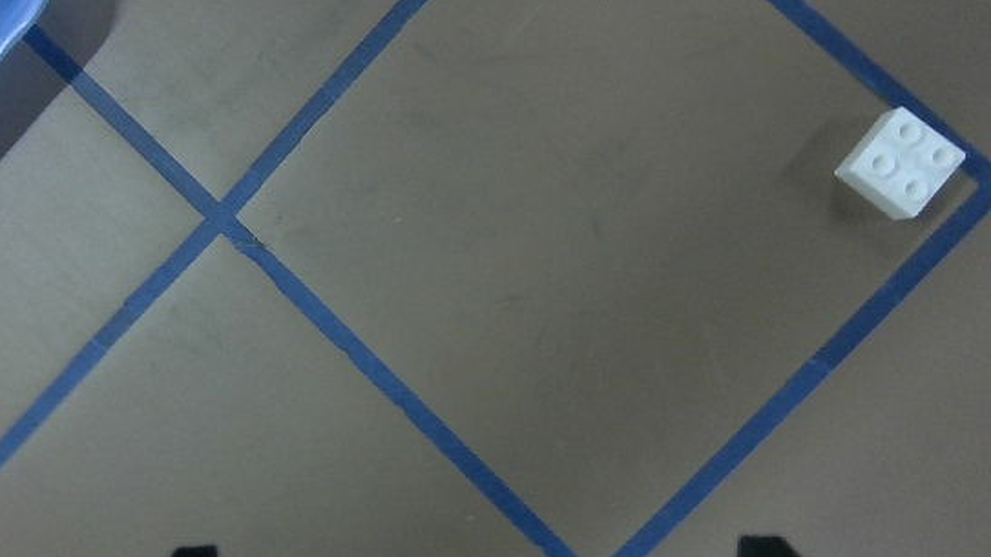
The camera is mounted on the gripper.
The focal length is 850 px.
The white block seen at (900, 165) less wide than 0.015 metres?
No
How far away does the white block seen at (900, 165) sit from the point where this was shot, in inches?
Approximately 13.2 inches.
